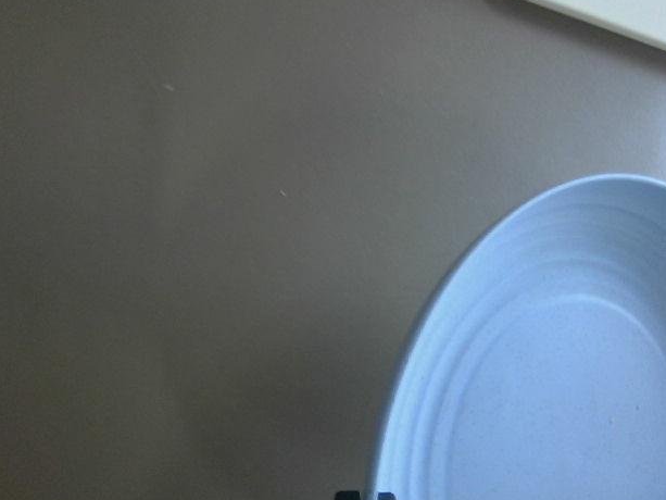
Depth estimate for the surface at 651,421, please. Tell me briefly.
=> Depth: 218 millimeters.
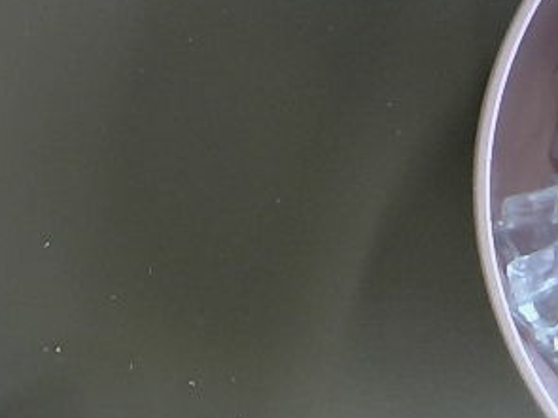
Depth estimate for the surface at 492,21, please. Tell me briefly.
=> Depth: 315 millimeters.
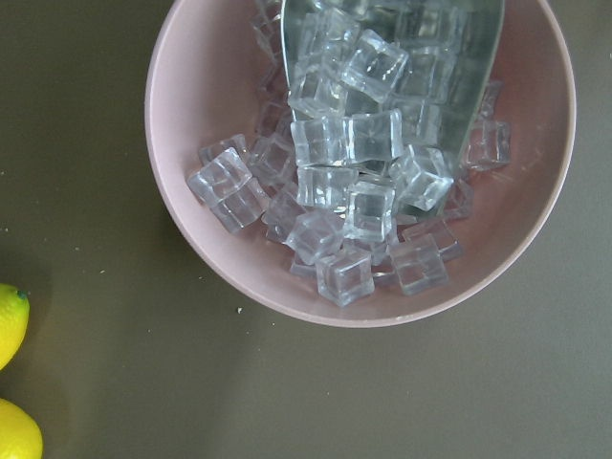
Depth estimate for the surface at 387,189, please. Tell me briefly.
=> Depth: 216 millimeters.
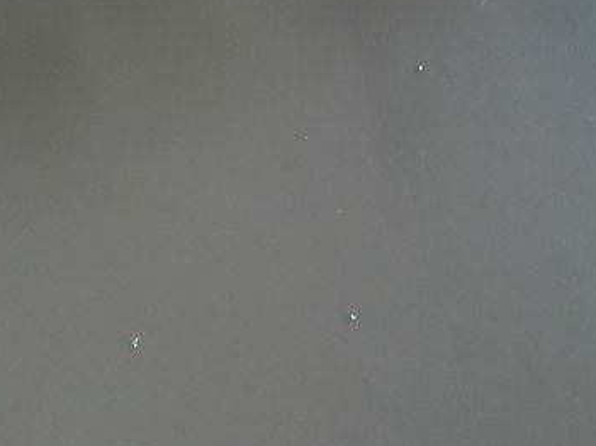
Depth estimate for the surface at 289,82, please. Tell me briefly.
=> Depth: 344 millimeters.
